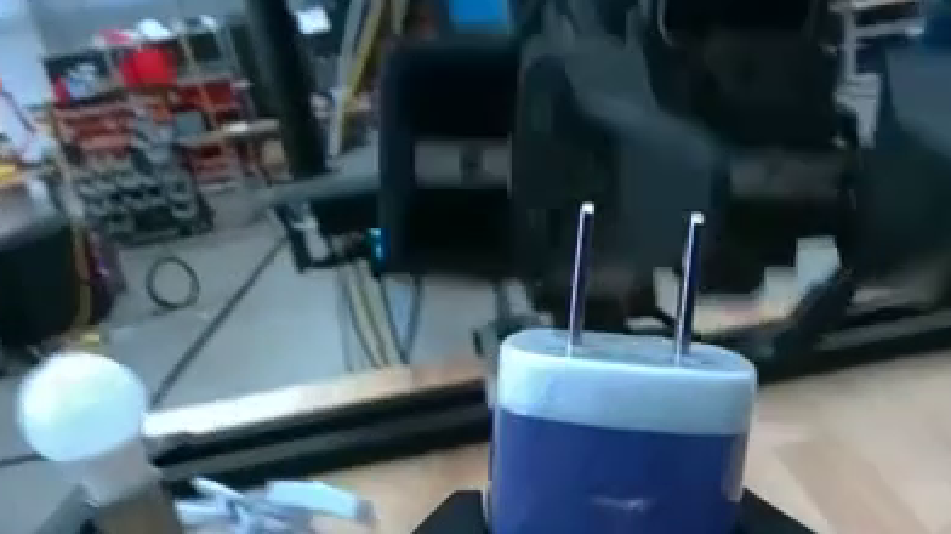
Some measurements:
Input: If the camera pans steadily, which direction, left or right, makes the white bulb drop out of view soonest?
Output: Right.
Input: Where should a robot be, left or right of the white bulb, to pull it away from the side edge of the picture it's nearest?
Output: Right.
